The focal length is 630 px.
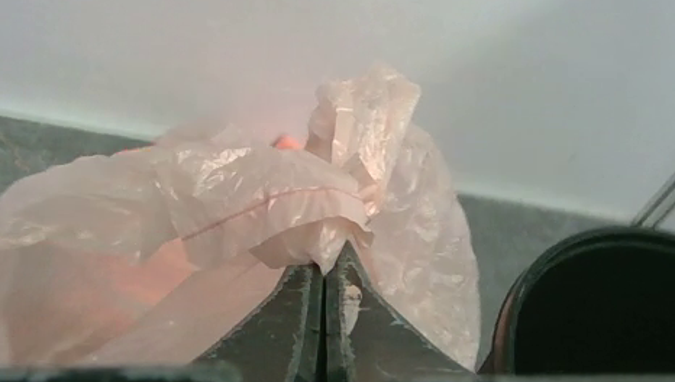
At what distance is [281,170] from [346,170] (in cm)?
1.5

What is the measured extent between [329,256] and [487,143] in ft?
2.578

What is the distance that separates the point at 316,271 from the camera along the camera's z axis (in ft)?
0.404

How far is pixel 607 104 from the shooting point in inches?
34.32

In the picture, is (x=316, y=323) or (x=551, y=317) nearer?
(x=316, y=323)

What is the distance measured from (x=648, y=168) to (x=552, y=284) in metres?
0.696

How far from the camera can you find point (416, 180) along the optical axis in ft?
0.611

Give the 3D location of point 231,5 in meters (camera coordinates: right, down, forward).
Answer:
(-0.116, -0.203, 0.676)

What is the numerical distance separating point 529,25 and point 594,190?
0.345 m

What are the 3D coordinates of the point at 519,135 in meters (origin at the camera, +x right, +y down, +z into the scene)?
(0.256, -0.079, 0.881)

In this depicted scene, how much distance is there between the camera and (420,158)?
0.618 feet

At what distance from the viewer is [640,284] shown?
423 millimetres

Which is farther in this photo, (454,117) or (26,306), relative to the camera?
(454,117)

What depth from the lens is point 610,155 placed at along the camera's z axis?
0.942 meters

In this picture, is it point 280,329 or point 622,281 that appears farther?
point 622,281

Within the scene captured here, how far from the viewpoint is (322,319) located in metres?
0.101

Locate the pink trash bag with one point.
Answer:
[145, 235]

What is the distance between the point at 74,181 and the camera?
0.180 meters
